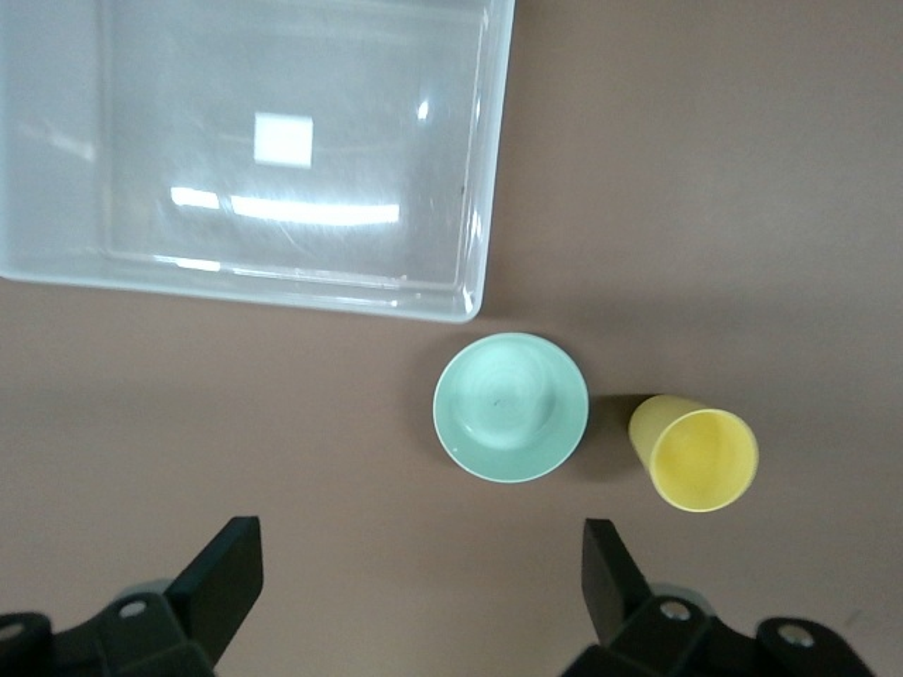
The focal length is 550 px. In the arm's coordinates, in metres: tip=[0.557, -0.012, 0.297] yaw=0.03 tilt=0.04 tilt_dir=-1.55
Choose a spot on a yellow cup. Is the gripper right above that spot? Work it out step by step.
Yellow cup: at (697, 450)
Where the gripper would land: (443, 379)
Offset right in the image ~ 0.210 m
Offset up in the image ~ -0.066 m
Image right, in the arm's axes = (cos(yaw), sin(yaw)) = (cos(0.03), sin(0.03)) = (1.000, 0.030)
Image up, in the arm's axes = (-sin(yaw), cos(yaw)) = (-0.030, 1.000)
Move = offset right * image right + offset up * image up = 0.210 * (1.000, 0.030) + (-0.066) * (-0.030, 1.000) = (0.212, -0.060) m
Target = tip + move = (0.557, -0.012) + (0.212, -0.060) = (0.769, -0.072) m
Distance to move = sqrt(0.212**2 + (-0.060)**2) = 0.220 m
Lined up (within 0.02 m)? 0.220 >= 0.02, so no
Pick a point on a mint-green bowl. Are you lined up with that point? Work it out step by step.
Mint-green bowl: at (512, 398)
Where the gripper would land: (443, 379)
Offset right in the image ~ 0.057 m
Offset up in the image ~ -0.023 m
Image right, in the arm's axes = (cos(yaw), sin(yaw)) = (cos(0.03), sin(0.03)) = (1.000, 0.030)
Image up, in the arm's axes = (-sin(yaw), cos(yaw)) = (-0.030, 1.000)
Move = offset right * image right + offset up * image up = 0.057 * (1.000, 0.030) + (-0.023) * (-0.030, 1.000) = (0.058, -0.021) m
Target = tip + move = (0.557, -0.012) + (0.058, -0.021) = (0.615, -0.033) m
Distance to move = sqrt(0.058**2 + (-0.021)**2) = 0.062 m
Lined up (within 0.02 m)? 0.062 >= 0.02, so no
